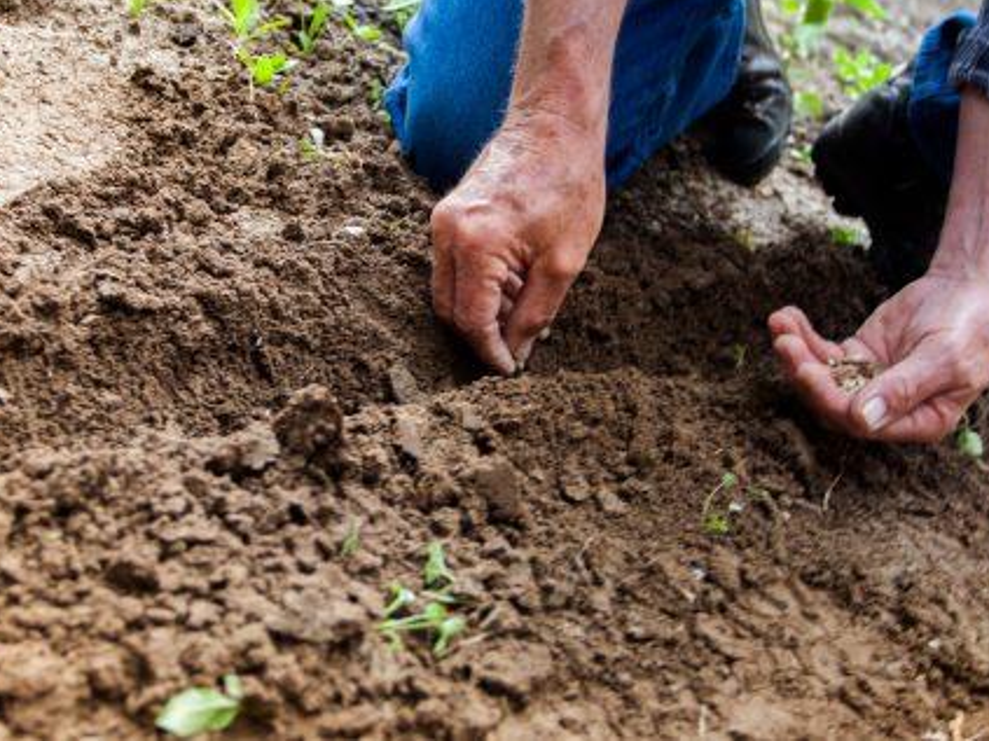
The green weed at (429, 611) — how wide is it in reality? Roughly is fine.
Approx. 50 mm.
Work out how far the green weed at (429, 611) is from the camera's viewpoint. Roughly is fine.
Approx. 732 mm.
